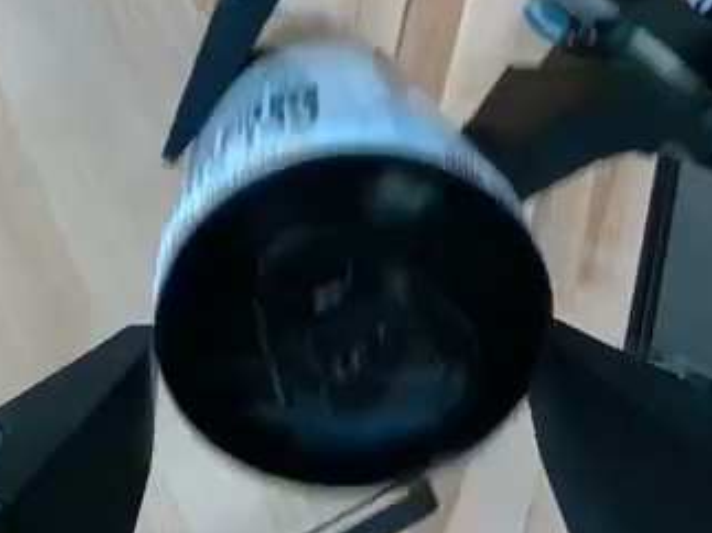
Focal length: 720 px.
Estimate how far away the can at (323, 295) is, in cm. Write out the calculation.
Actual size ~ 5.5 cm
Edges: (194, 425), (471, 148)
Size in the image = sqrt((471 - 194)**2 + (425 - 148)**2) = 392 px
Distance = focal length * actual size / size in the image = 720 * 5.5 / 392 = 10.1 cm
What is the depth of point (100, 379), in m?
0.084
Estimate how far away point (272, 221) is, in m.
0.096
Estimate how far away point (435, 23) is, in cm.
51.5
